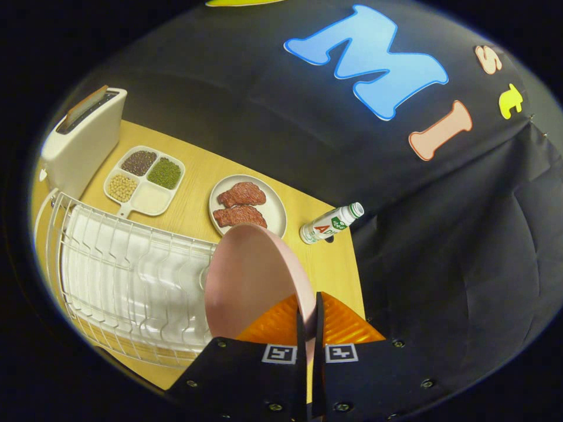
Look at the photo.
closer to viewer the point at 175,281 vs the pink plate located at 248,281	the pink plate located at 248,281
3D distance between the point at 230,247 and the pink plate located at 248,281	5.1 centimetres
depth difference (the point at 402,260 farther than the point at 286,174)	12.3 centimetres
